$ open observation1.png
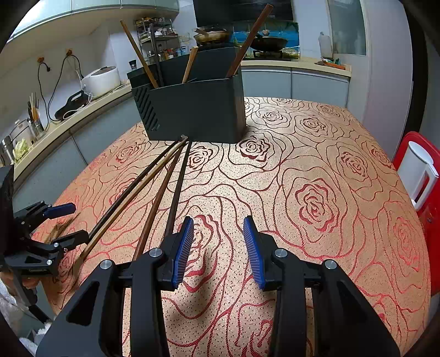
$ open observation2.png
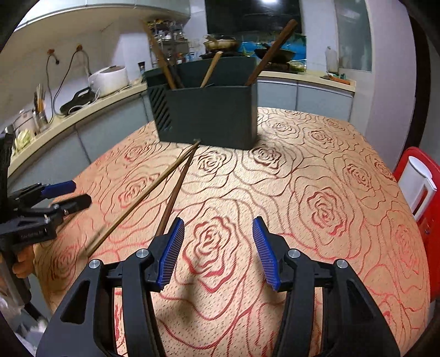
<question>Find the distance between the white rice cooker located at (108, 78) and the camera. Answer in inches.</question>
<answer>31.4</answer>
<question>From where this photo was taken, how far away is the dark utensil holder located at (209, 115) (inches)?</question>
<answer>11.0</answer>
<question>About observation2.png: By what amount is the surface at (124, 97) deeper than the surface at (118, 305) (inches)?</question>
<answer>23.0</answer>
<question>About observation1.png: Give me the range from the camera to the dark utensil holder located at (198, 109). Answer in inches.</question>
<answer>10.5</answer>
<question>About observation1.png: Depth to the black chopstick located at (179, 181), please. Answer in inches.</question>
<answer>9.0</answer>
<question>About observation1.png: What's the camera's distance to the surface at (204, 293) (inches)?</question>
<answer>4.8</answer>
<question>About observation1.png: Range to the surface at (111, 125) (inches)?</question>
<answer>27.7</answer>
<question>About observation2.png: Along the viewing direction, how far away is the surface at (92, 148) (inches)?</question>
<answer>24.0</answer>
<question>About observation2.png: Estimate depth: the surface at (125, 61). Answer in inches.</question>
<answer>36.6</answer>
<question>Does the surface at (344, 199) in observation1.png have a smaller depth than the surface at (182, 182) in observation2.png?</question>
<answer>yes</answer>
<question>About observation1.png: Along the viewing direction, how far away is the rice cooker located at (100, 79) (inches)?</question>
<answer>30.3</answer>
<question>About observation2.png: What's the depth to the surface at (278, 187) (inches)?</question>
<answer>8.5</answer>
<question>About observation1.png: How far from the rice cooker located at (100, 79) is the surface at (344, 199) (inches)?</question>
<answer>51.6</answer>
